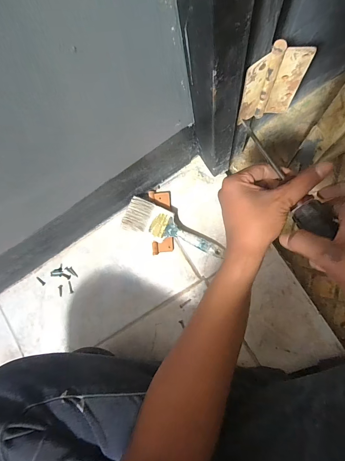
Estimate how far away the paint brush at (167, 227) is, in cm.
49.8
